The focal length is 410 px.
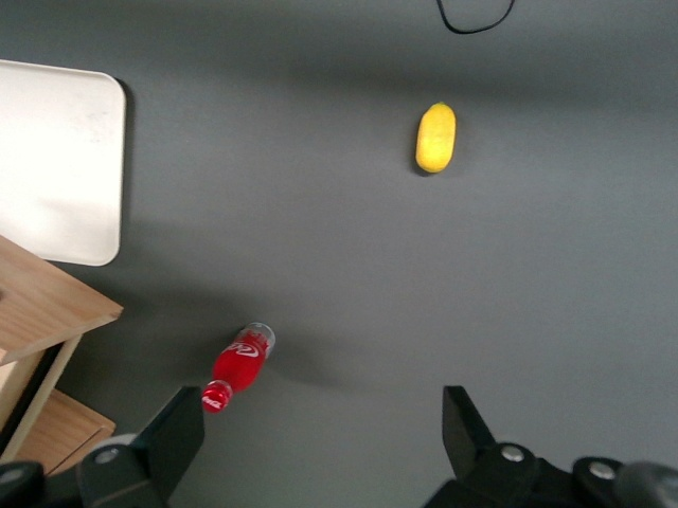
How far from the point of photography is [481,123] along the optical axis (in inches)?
22.00

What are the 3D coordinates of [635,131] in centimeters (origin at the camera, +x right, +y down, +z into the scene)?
(40.1, -16.9, 55.7)

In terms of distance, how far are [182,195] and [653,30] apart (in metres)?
0.68

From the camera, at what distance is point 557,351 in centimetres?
60.5

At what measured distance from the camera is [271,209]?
0.58 m

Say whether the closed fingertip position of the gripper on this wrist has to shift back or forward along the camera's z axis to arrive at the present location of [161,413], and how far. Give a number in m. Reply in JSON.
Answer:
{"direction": "back", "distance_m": 0.032}

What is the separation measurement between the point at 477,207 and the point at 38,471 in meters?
0.56

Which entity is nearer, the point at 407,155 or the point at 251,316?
the point at 407,155

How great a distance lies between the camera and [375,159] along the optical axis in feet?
1.86

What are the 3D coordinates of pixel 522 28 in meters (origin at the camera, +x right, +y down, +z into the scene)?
(0.239, -0.303, 0.540)

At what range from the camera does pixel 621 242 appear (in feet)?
1.90

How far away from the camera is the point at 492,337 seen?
0.60m

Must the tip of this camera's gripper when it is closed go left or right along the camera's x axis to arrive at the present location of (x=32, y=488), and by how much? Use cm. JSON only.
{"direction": "left", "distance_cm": 6.2}

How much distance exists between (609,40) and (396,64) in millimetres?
286

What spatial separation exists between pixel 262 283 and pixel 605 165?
51.3 centimetres

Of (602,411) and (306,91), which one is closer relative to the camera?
(306,91)

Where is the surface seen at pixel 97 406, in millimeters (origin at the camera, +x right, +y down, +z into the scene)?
(-384, 239, 631)

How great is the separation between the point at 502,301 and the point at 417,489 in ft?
1.08

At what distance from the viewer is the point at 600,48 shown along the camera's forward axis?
1.779ft

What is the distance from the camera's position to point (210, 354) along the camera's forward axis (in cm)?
61.5

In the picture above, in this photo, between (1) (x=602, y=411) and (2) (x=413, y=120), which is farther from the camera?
(1) (x=602, y=411)

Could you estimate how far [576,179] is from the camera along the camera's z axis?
1.862ft

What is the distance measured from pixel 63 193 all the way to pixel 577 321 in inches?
30.42

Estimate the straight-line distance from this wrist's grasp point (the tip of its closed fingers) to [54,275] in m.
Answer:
0.39

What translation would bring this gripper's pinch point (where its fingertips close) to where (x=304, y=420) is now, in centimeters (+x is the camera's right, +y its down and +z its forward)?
(-5.1, 20.4, 47.3)
